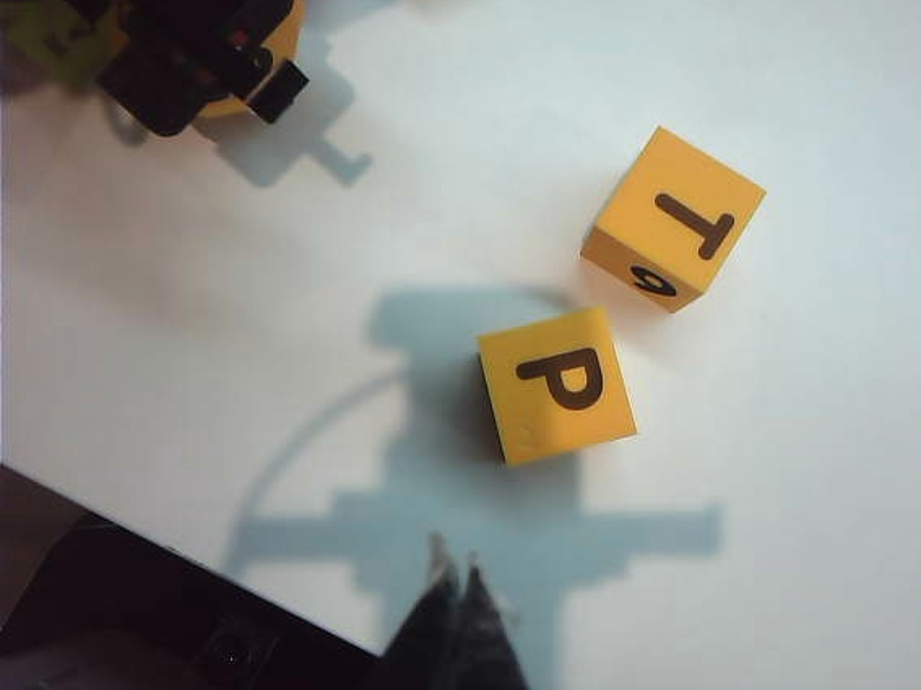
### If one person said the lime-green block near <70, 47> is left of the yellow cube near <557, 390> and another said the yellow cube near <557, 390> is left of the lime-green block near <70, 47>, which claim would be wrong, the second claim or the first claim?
the second claim

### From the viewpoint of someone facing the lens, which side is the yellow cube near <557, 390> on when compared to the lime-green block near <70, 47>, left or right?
left

